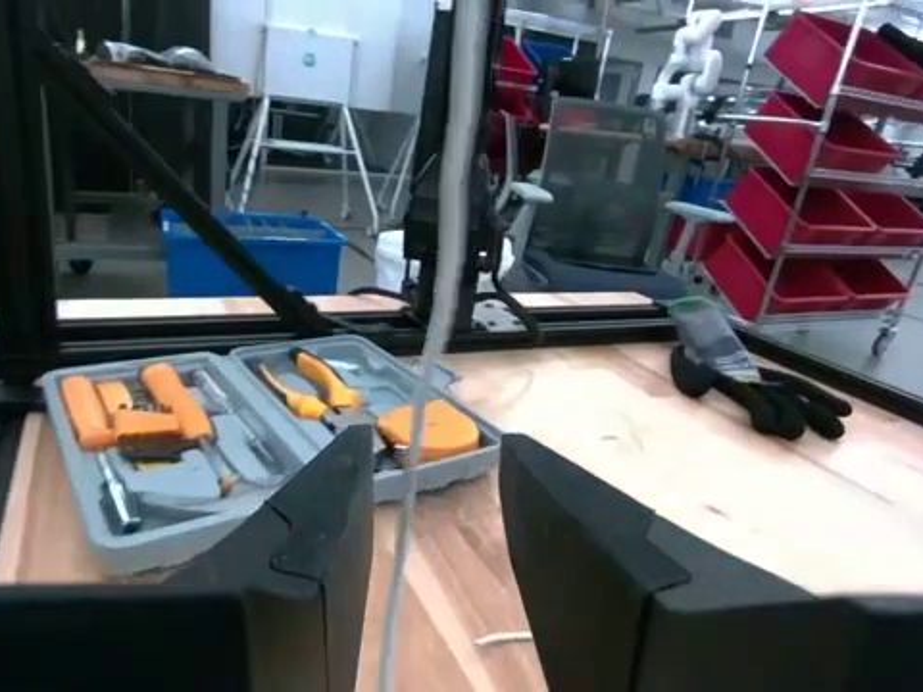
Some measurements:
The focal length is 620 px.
What is the fingertip distance to the open grey tool case at x=245, y=433?
The distance separating the open grey tool case at x=245, y=433 from the fingertips is 0.288 m.
